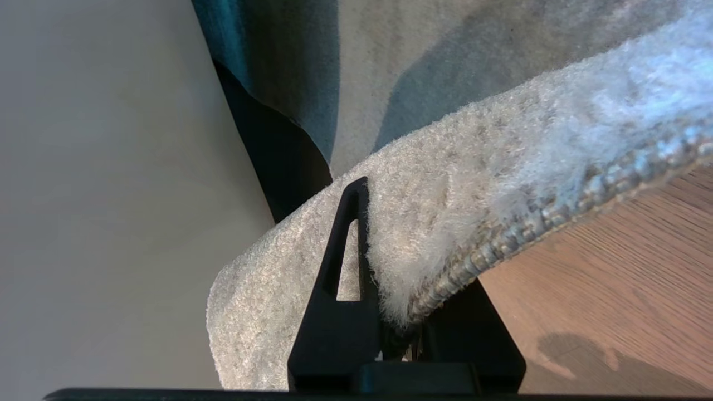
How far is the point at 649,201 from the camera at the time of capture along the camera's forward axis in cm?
22.7
